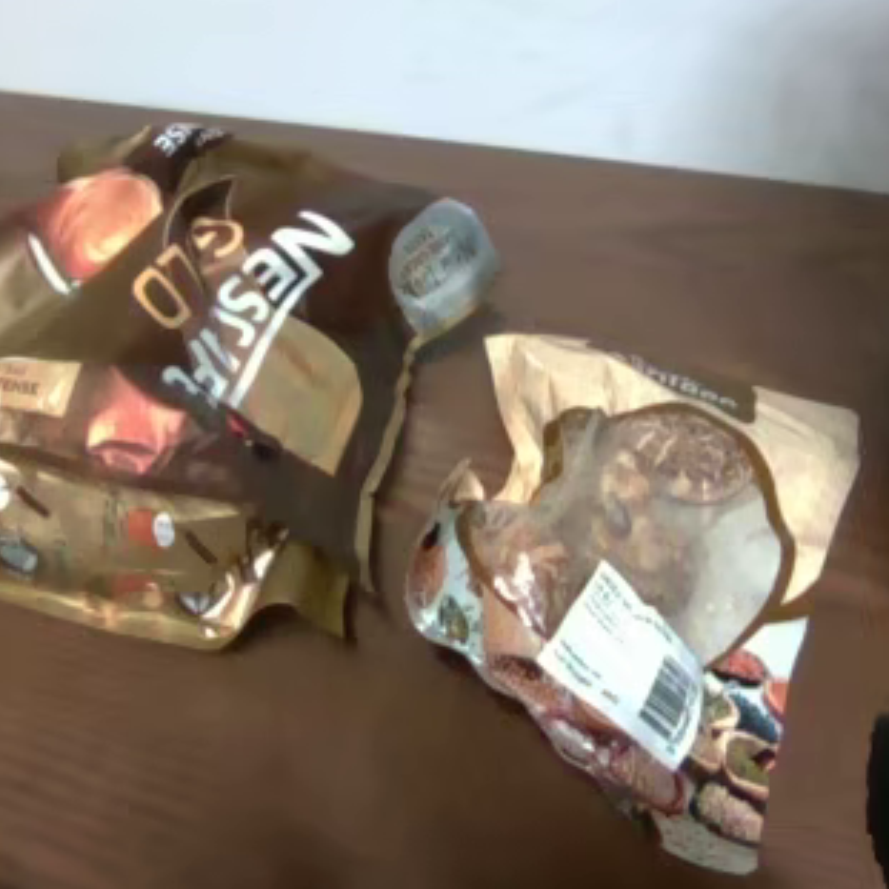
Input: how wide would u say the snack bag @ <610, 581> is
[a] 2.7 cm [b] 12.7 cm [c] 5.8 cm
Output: b
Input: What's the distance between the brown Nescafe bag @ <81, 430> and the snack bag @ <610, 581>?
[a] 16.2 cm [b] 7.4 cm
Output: a
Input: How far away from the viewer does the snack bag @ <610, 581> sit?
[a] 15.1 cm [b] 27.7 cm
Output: b
